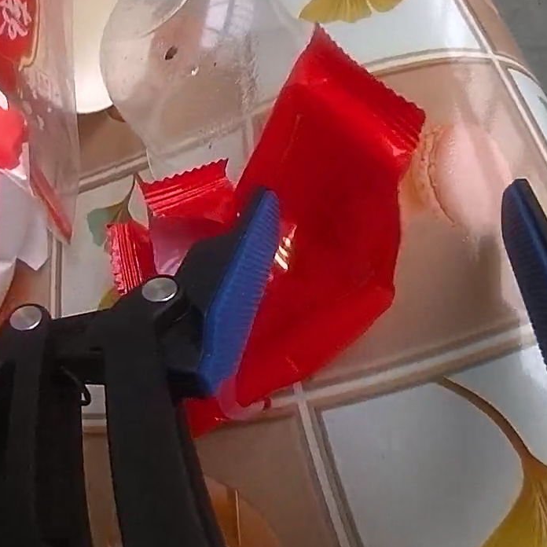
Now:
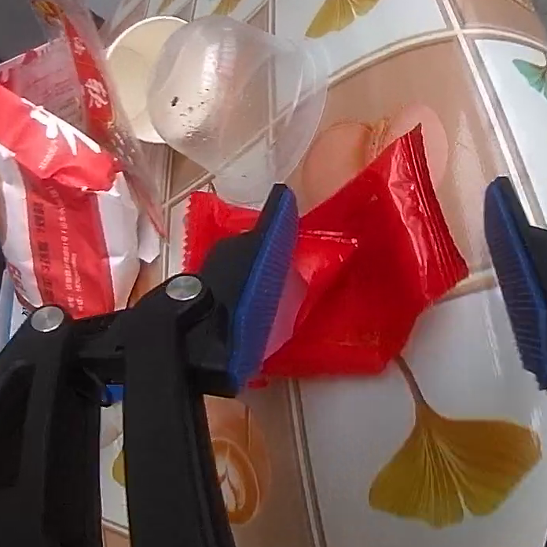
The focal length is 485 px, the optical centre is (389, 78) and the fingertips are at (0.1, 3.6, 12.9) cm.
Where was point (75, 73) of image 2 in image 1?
out of view
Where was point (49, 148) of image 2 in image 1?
out of view
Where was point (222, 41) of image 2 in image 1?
out of view
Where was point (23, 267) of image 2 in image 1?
out of view
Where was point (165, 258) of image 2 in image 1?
[56, 264]
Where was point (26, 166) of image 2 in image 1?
out of view
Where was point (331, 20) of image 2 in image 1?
[338, 8]
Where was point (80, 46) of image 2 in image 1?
out of view
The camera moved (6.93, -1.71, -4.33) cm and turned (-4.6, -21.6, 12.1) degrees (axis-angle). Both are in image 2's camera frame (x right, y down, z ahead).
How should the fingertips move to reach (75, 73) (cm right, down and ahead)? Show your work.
Same point in image 1: out of view, so can't triangulate
Estimated depth ≈ 20.7 cm
Right of the camera ≈ -15.8 cm
Down from the camera ≈ -0.3 cm
Offset = (right, down, depth) − fingertips = (-15.8, -0.3, 20.7) − (0.1, 3.6, 12.9) = (-15.9, -3.9, 7.8) cm
Between the fingers? no
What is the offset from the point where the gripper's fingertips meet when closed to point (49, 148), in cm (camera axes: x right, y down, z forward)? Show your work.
Same point in image 1: out of view, so can't triangulate
Estimated depth ≈ 18.1 cm
Right of the camera ≈ -15.7 cm
Down from the camera ≈ 3.2 cm
Offset = (right, down, depth) − fingertips = (-15.7, 3.2, 18.1) − (0.1, 3.6, 12.9) = (-15.8, -0.4, 5.2) cm
Between the fingers? no
